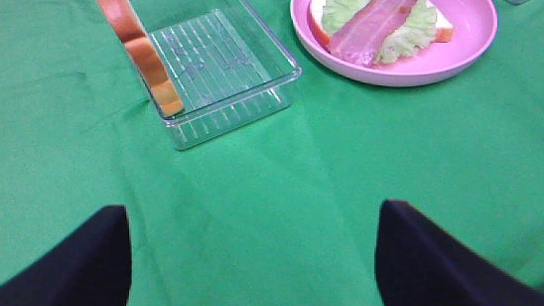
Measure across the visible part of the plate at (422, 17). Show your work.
True size ≈ 20.8 cm
Endpoints: (291, 17), (496, 17)
Apparent size = 496 - 291 = 205 px
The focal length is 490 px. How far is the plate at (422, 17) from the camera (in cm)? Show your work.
Depth = focal length × true size / apparent size = 490 × 20.8 / 205 = 49.7 cm
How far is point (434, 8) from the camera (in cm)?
52.0
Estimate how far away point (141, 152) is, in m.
0.445
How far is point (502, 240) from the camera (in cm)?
37.8
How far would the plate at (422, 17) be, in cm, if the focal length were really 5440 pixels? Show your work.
Depth = focal length × true size / apparent size = 5440 × 20.8 / 205 = 552.0 cm
